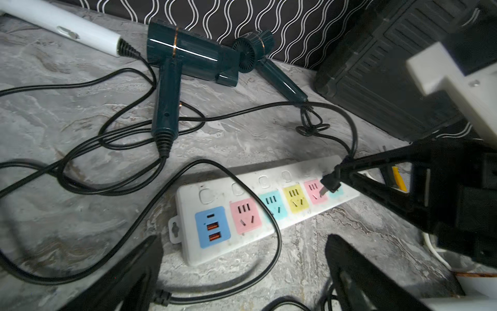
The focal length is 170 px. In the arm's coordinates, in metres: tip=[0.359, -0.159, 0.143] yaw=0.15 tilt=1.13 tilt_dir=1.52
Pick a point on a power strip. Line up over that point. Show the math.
Power strip: pixel (221, 220)
Where the gripper would land: (204, 260)
Error right in the image: about 0.015 m
Error up in the image: about 0.036 m
Image right, in the arm's axes = (cos(yaw), sin(yaw)) = (cos(0.15), sin(0.15)) = (0.989, 0.149)
Image up, in the arm's axes = (-sin(yaw), cos(yaw)) = (-0.149, 0.989)
Move = error right * image right + error up * image up = 0.015 * (0.989, 0.149) + 0.036 * (-0.149, 0.989) = (0.009, 0.038) m
Goal = tip + move = (0.359, -0.159) + (0.009, 0.038) = (0.368, -0.121) m
Length of the move = sqrt(0.009^2 + 0.038^2) = 0.039 m
Lined up already (within 0.02 m)? 0.039 >= 0.02, so no
